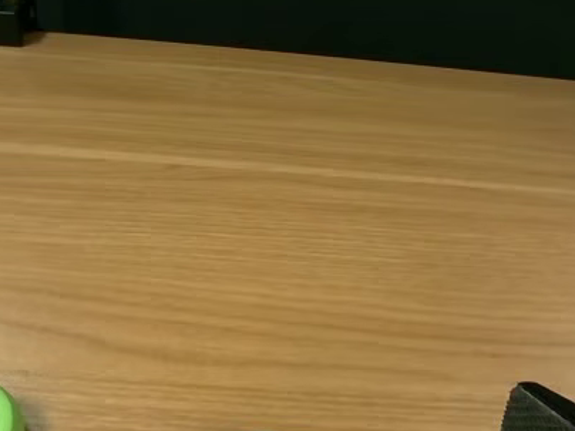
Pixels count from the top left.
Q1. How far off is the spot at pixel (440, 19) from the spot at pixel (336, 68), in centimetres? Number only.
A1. 17.4

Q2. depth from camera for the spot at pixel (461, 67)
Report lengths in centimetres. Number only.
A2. 70.2

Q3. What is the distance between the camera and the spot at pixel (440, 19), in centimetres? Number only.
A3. 66.8

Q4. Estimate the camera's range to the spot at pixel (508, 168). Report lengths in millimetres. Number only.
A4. 468

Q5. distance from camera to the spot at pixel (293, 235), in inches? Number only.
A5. 14.1

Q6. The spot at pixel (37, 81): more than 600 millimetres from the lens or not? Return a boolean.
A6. False

